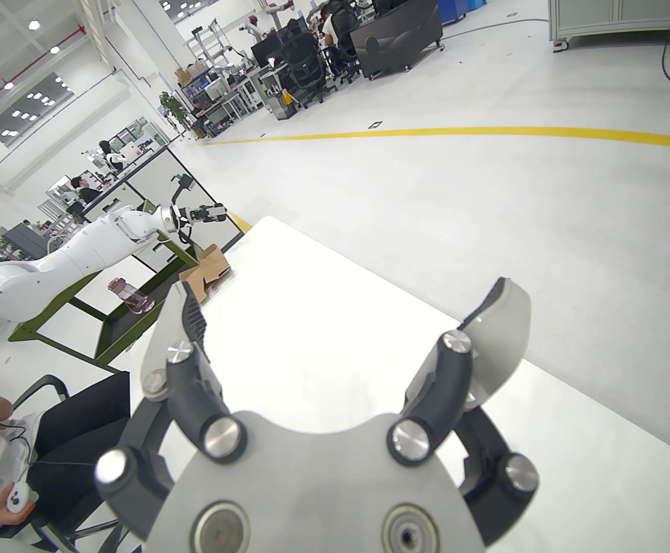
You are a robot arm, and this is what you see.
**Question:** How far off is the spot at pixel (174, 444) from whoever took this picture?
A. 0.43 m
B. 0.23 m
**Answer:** A

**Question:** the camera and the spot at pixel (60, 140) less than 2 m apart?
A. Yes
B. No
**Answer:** B

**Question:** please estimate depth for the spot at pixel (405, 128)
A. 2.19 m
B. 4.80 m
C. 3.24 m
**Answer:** A

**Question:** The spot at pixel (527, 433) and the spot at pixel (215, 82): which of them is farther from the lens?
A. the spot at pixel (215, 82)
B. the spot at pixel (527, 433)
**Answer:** A

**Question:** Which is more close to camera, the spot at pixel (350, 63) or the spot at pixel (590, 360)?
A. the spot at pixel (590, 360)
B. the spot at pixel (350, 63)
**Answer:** A

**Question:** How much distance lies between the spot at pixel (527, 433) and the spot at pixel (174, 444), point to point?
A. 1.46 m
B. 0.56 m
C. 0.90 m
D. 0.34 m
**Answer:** B

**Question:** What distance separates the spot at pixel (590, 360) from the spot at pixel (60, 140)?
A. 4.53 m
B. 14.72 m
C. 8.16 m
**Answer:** C

